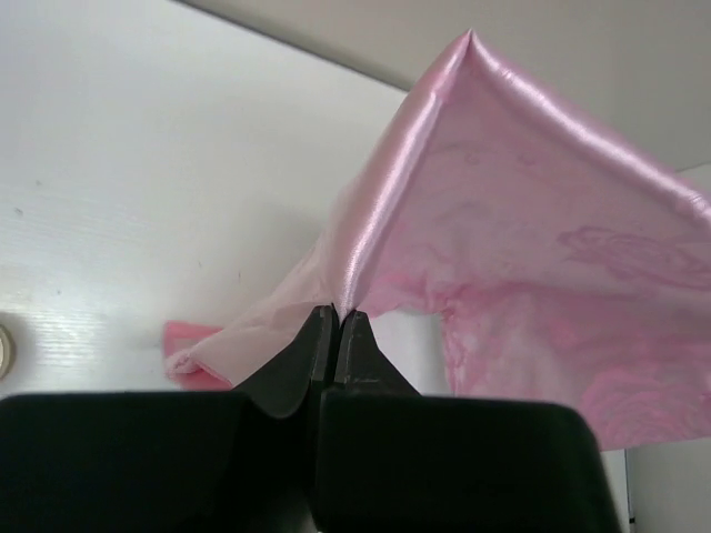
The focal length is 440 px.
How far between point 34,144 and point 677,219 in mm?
528

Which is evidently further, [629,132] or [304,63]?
[629,132]

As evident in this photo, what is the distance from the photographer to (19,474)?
0.100 ft

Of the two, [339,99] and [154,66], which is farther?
[339,99]

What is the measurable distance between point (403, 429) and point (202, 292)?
0.47m

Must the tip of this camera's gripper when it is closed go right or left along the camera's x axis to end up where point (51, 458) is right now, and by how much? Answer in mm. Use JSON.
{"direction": "left", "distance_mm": 16}

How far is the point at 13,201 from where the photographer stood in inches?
15.93

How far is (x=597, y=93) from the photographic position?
0.63 metres

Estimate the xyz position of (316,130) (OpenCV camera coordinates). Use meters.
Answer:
(-0.052, -0.184, 0.573)

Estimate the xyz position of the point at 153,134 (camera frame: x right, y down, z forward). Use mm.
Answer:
(-219, -147, 470)

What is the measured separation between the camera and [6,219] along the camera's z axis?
1.312 ft

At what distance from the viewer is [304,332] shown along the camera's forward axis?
120mm

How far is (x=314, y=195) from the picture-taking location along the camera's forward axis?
556 millimetres

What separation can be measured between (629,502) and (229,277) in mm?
843

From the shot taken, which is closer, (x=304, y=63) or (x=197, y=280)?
(x=197, y=280)

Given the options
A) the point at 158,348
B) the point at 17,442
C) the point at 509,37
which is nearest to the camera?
the point at 17,442

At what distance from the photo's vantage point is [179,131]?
0.48 metres

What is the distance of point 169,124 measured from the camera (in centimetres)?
47.9

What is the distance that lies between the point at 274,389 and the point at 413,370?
0.53 m

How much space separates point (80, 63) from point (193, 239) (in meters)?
0.21

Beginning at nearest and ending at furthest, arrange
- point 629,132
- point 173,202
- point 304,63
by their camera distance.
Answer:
point 173,202, point 304,63, point 629,132

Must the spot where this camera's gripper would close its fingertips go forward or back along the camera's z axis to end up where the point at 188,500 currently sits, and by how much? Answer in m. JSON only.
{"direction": "back", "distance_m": 0.116}

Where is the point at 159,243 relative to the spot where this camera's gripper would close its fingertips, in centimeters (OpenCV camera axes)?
(-19.9, -4.5, 30.6)

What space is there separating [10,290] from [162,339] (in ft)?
0.45

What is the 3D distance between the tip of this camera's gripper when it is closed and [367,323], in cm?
2.3

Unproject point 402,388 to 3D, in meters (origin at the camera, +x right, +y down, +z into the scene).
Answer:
(0.009, 0.022, 0.082)

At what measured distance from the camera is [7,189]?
0.40m
